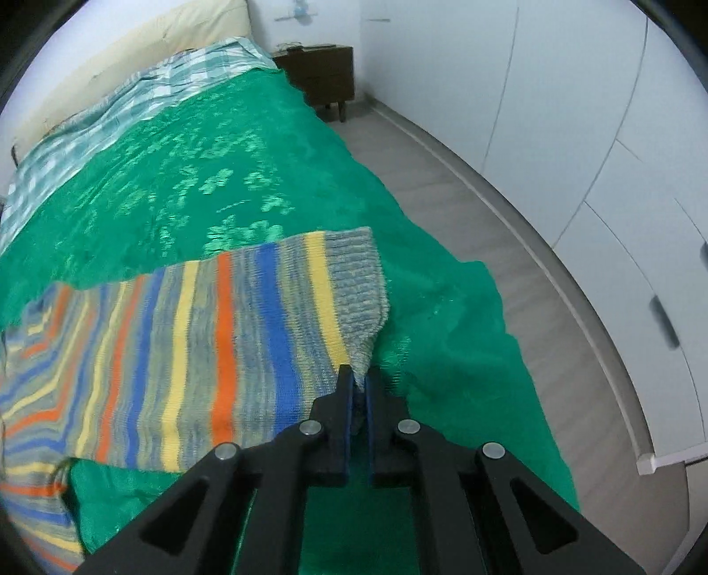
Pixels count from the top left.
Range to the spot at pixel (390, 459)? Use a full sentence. The spot at pixel (390, 459) is at a depth of 63 mm.
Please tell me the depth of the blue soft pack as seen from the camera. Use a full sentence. I can't tell, because I don't see any blue soft pack.
